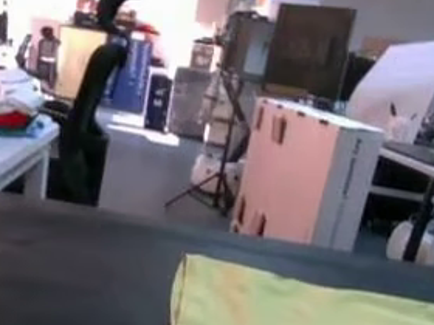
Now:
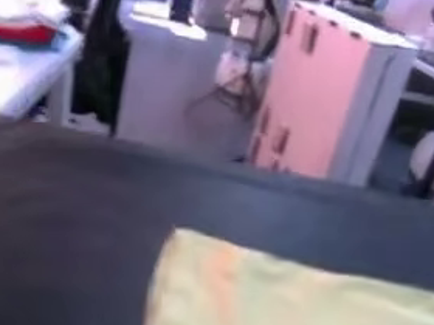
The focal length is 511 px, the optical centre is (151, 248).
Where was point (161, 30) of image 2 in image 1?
[137, 137]
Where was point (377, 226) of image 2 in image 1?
[374, 286]
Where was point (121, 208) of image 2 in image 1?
[96, 270]
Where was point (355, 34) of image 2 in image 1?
[323, 121]
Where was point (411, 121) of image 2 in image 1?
[381, 214]
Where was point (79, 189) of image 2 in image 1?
[49, 252]
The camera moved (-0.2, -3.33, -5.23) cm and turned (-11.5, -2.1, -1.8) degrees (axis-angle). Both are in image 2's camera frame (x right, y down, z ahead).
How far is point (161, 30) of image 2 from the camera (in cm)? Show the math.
Same point in image 1: (137, 137)
Lens distortion: small
Without the rotation = (137, 137) rotated by (11.5, 2.1, 1.8) degrees = (161, 23)
Shift in y = 23 - 30 = -7 px, too small to triangulate
Depth ≈ 518.8 cm
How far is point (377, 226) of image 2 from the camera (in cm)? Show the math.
Same point in image 1: (374, 286)
Lens distortion: small
Without the rotation = (374, 286) rotated by (11.5, 2.1, 1.8) degrees = (398, 190)
Shift in y = 190 - 226 = -36 px
Pixels from centre = 190 - 248 = -58 px
Depth = (focal length × move down - pixels from centre × move ahead) / shift = (511 × (-3.33) - (-58) × (-5.23)) / (-36) = (-1701.63 - 303.34) / (-36) = -2004.97 / (-36) = 55.7 cm
